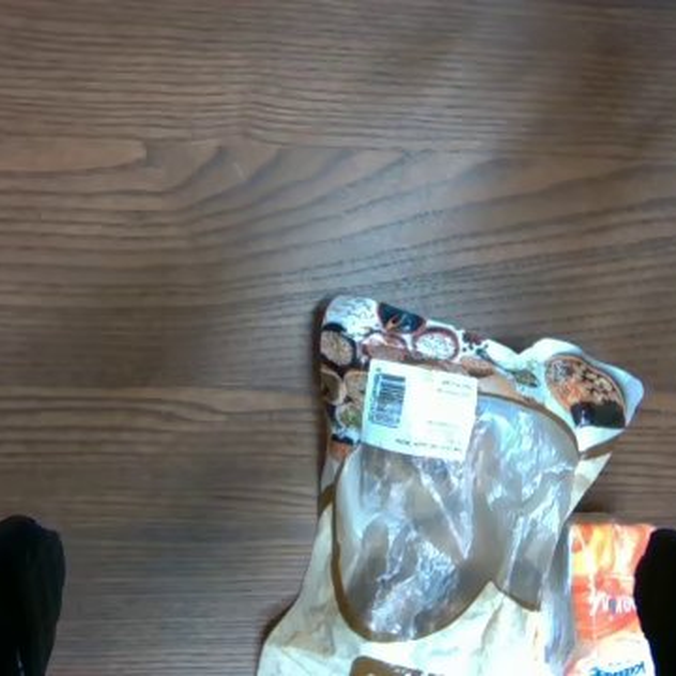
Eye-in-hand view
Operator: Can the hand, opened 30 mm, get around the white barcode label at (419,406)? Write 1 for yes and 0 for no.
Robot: 0
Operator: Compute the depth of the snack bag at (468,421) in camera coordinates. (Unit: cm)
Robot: Its depth is about 27.1 cm.
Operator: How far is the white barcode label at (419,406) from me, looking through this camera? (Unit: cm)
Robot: Looks like 27.1 cm.
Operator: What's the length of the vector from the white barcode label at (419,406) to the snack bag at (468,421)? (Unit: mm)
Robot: My estimate is 23 mm.
